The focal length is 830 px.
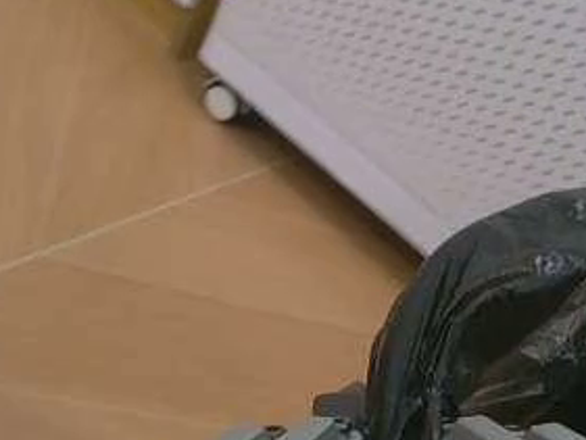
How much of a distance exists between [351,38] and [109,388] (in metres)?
0.41

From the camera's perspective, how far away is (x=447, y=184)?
795 mm

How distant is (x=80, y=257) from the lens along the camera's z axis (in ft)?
2.34

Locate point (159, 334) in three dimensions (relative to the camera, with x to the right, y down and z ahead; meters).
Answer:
(-0.109, 0.095, 0.687)

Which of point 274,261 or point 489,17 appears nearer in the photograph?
point 489,17

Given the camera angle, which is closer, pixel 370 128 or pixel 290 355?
pixel 290 355

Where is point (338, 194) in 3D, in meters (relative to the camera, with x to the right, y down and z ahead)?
(0.054, -0.029, 0.958)

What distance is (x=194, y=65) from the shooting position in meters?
1.03

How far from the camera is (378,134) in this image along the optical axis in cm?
82.4

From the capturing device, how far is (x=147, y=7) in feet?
3.44

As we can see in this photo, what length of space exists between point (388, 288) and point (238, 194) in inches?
7.34

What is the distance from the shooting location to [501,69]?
2.394 feet

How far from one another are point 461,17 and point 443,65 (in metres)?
0.05

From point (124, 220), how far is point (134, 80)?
0.24 meters

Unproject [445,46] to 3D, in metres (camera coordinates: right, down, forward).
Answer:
(0.141, -0.160, 0.755)

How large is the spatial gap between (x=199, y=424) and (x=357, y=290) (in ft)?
0.85

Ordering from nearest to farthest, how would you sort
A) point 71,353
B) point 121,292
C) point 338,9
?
point 71,353 < point 121,292 < point 338,9

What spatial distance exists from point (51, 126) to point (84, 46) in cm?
17.0

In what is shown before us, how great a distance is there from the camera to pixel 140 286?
2.356 feet

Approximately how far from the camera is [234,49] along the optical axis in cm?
90.2

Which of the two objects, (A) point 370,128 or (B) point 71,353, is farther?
(A) point 370,128

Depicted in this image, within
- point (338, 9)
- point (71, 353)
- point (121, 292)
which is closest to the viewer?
point (71, 353)

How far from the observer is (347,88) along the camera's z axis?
831mm
